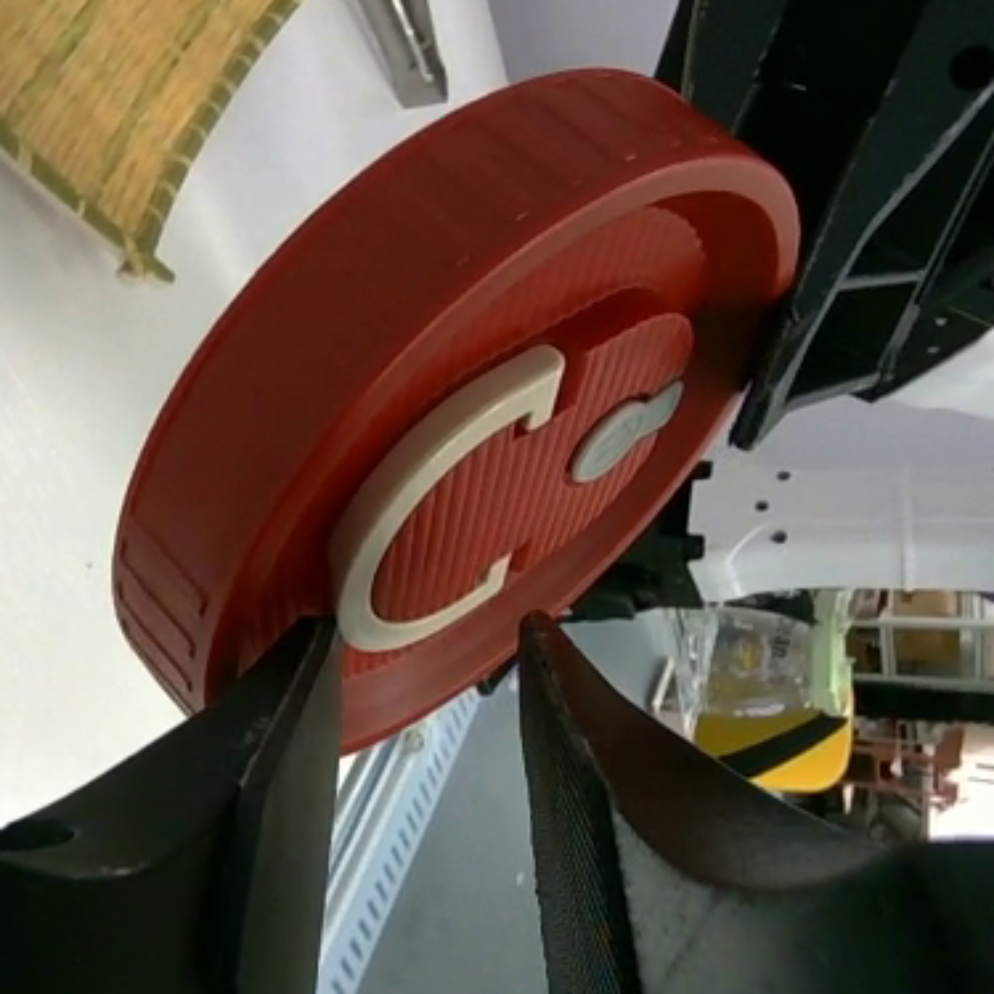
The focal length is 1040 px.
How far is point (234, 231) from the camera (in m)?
0.447
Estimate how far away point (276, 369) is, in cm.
11.5
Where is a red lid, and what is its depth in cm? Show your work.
Location: (470, 380)
Endpoints: (173, 692), (711, 125)
Apparent span = √((711 - 173)² + (692 - 125)²) = 782 px
Actual span ≈ 9.8 cm
Distance from the camera = focal length · actual span / apparent span = 1040 · 9.8 / 782 = 13.0 cm
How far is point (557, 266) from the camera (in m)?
0.129
